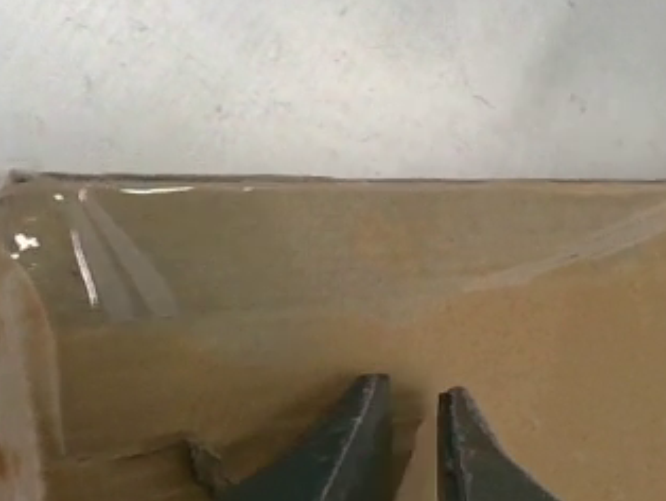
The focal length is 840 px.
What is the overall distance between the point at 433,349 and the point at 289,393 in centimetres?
3.0

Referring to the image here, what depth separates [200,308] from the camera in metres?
0.14

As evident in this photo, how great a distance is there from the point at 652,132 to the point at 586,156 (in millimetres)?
37

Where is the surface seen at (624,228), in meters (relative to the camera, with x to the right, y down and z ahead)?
(0.066, -0.005, 0.184)

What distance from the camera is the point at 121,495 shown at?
127mm

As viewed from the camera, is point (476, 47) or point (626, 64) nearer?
point (476, 47)

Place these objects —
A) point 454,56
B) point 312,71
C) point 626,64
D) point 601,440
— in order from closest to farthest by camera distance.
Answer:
point 601,440 < point 312,71 < point 454,56 < point 626,64

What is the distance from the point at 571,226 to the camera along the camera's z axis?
17.6cm

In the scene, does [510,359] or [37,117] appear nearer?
[510,359]

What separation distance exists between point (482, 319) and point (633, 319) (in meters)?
0.04

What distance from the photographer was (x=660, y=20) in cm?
30.4

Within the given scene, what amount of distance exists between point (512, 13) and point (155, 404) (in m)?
0.19

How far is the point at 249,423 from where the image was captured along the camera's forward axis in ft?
0.45

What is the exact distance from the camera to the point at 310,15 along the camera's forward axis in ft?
0.76

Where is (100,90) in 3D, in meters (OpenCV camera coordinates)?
(-0.053, -0.037, 0.203)

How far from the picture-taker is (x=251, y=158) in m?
0.22

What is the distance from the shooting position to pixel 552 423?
16.6 cm

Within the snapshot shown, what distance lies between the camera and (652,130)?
0.29 meters

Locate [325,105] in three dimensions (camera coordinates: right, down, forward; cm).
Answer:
(-0.1, -3.9, 23.0)

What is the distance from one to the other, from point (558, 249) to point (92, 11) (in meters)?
0.12

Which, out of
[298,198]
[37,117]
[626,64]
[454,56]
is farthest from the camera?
[626,64]

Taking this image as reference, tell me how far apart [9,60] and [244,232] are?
0.09 m

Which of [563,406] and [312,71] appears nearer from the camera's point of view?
[563,406]
